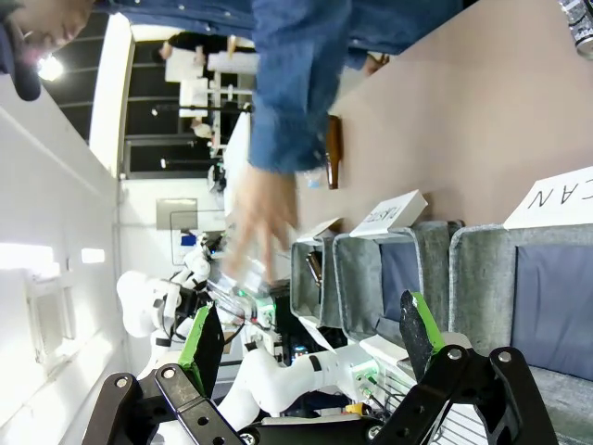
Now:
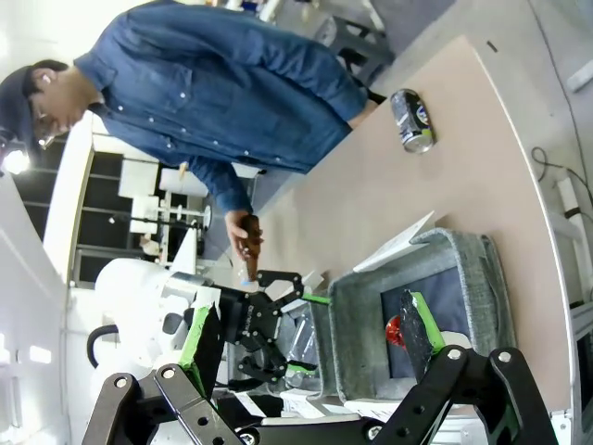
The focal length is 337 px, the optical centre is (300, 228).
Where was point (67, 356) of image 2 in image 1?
[121, 250]
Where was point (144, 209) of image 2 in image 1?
[192, 92]
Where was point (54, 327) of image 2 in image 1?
[106, 224]
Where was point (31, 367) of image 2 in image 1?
[83, 271]
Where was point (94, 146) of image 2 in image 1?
[134, 36]
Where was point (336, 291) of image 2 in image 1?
[461, 243]
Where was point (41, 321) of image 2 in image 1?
[91, 221]
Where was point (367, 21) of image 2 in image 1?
out of view
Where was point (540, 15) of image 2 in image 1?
out of view
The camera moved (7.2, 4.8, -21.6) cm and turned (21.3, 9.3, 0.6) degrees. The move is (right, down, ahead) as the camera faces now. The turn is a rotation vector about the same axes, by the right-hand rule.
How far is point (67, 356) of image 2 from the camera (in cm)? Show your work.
Same point in image 1: (121, 250)
Lens distortion: too large to triangulate
Depth: about 430.7 cm
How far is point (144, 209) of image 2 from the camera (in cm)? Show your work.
Same point in image 1: (192, 92)
Lens distortion: too large to triangulate
Depth: about 523.7 cm
